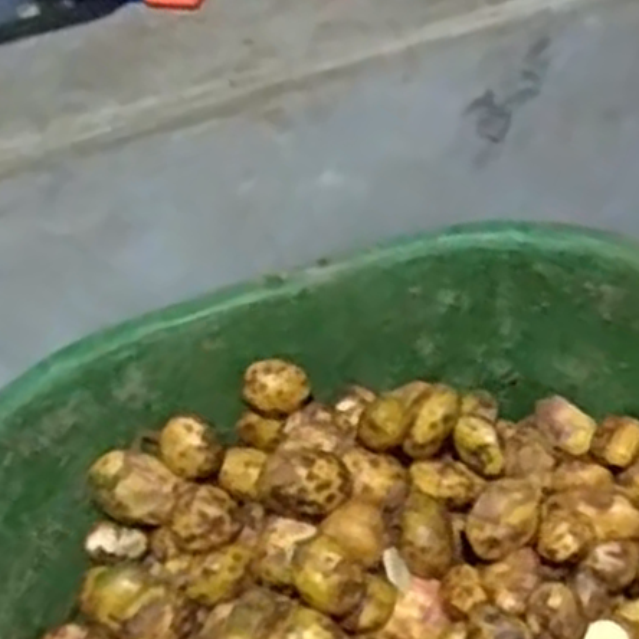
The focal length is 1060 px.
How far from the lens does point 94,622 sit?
88.9cm

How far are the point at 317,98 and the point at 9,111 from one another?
0.22 meters

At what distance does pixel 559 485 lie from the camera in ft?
3.02

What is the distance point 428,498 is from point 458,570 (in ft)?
0.23

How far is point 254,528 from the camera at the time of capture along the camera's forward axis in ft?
2.93

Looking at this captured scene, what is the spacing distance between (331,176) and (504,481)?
287mm

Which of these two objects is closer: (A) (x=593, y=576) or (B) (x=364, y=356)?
(A) (x=593, y=576)

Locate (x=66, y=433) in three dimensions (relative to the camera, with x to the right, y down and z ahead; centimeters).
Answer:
(-20.3, 9.3, 86.9)

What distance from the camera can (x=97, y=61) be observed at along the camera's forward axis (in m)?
0.84

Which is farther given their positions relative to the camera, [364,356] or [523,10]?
[364,356]

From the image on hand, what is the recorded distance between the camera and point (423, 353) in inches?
37.96

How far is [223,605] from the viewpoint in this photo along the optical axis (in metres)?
0.84

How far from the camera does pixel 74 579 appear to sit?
912 mm

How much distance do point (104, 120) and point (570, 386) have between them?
18.67 inches

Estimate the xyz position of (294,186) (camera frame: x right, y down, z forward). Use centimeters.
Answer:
(-2.0, -10.7, 87.8)

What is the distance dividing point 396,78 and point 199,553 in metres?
0.41

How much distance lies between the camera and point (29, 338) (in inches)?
36.32

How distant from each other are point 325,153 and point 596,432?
1.138 feet

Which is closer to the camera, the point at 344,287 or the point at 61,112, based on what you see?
the point at 61,112

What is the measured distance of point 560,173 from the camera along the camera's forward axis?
958 millimetres

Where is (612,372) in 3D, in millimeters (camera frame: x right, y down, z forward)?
(260, 46, 931)
